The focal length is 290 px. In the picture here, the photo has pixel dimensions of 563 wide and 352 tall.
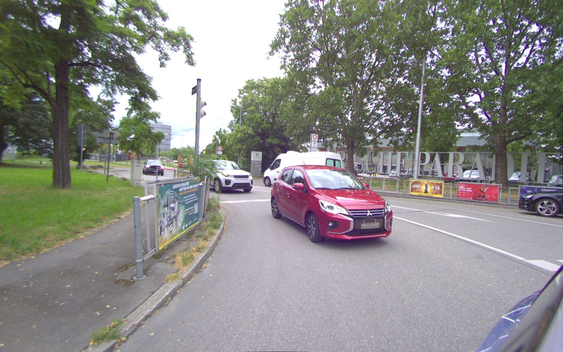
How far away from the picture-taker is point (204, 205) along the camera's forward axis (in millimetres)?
6790

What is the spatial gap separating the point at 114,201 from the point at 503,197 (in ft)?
62.3

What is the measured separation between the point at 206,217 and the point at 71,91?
764 centimetres

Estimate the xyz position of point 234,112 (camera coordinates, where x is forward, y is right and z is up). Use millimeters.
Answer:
(42077, -6278, 8353)

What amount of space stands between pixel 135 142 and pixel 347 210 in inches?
2326

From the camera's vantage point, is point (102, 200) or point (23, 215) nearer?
point (23, 215)

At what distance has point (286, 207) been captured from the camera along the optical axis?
23.6 feet

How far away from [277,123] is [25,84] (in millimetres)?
28843

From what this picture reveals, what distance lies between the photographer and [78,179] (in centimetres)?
1295

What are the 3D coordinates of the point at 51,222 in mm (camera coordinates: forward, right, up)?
(5257, -4082, -863)

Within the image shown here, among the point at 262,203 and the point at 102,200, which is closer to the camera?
the point at 102,200

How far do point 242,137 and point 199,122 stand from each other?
2740cm

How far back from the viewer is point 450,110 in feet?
71.3

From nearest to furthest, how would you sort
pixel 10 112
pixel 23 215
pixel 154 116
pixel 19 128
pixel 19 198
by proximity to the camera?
pixel 23 215, pixel 19 198, pixel 10 112, pixel 19 128, pixel 154 116

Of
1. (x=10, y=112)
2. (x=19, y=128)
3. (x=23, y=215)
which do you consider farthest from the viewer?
(x=19, y=128)

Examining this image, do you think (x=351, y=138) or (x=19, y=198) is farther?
(x=351, y=138)

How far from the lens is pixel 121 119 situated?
184 ft

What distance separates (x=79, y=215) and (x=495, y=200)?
57.6 feet

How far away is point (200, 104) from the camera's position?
314 inches

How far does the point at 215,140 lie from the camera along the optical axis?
48.8m

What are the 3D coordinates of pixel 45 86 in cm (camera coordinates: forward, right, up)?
(985, -784, 279)

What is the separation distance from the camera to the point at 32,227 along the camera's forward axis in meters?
4.85

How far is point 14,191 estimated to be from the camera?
328 inches
